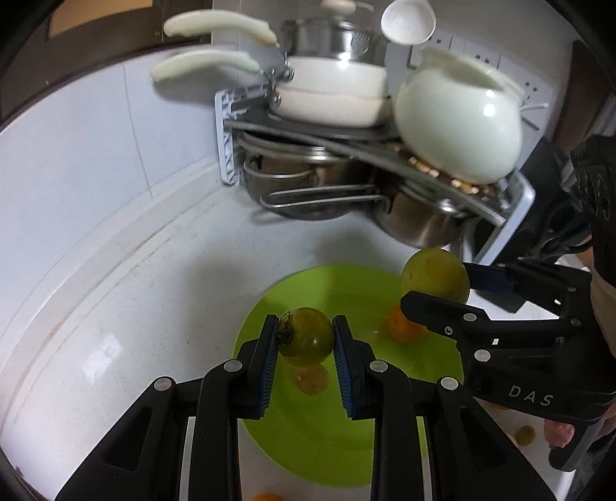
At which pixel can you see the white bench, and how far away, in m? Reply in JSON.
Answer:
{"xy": [146, 301], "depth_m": 0.225}

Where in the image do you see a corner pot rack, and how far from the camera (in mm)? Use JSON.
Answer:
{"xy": [231, 127], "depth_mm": 280}

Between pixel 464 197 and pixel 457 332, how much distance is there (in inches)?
6.50

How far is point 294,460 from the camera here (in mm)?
131

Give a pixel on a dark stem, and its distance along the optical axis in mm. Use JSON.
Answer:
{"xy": [285, 329], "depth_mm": 104}

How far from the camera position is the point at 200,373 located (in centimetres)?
18.5

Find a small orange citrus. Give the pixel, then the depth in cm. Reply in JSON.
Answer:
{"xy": [402, 330], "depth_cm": 19.7}

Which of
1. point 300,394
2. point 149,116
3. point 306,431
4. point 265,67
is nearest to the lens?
point 306,431

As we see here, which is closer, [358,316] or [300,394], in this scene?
[300,394]

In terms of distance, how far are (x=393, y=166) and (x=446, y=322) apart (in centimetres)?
17.1

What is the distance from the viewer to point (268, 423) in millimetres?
151

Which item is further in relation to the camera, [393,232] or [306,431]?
[393,232]

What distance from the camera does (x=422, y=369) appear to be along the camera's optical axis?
0.20 m

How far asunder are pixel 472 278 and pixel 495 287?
0.02m

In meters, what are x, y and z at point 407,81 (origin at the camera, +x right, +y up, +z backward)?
(0.105, 0.185, -0.174)

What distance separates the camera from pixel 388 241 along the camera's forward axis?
32.1cm

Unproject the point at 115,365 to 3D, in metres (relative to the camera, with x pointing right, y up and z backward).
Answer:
(-0.197, -0.108, -0.169)

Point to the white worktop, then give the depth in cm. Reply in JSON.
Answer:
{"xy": [127, 293], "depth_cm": 22.7}

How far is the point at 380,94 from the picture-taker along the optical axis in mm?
220

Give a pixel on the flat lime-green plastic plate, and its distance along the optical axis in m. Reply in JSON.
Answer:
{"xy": [308, 432], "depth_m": 0.154}

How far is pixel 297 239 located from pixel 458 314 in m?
0.23

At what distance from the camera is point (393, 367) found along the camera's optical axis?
0.07 m

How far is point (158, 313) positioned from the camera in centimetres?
21.8
